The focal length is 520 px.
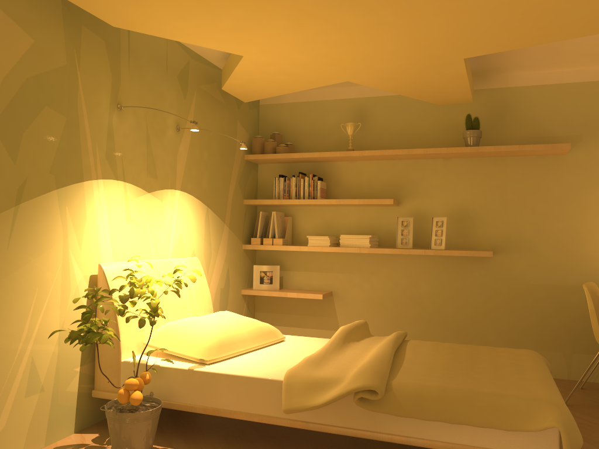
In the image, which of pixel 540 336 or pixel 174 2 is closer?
pixel 174 2

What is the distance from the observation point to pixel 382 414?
7.47ft

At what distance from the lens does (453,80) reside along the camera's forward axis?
11.7 feet

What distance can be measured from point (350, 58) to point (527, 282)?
229cm

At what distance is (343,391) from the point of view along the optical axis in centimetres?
221

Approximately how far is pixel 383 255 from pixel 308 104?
1535 mm

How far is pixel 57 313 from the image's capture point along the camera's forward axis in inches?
102

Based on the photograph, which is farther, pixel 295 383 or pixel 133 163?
pixel 133 163

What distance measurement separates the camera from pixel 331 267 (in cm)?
464

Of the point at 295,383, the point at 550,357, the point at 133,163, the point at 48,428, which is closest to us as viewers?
the point at 295,383

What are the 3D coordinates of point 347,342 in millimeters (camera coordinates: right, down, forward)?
(278, 688, 3027)

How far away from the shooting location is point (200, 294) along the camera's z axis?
3612mm

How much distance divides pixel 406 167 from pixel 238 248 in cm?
161

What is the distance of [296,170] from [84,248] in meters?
2.38

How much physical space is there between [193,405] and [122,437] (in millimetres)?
372

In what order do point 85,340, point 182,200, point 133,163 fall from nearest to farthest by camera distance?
point 85,340, point 133,163, point 182,200

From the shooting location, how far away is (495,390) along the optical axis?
7.18 ft

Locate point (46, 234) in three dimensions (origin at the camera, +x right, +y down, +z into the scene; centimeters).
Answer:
(-124, 5, 254)

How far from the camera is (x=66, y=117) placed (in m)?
2.65

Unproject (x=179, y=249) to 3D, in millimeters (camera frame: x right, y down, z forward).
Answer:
(-845, 179, 3647)

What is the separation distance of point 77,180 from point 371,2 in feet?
5.67

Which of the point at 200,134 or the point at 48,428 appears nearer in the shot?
the point at 48,428

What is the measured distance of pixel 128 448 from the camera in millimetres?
2346
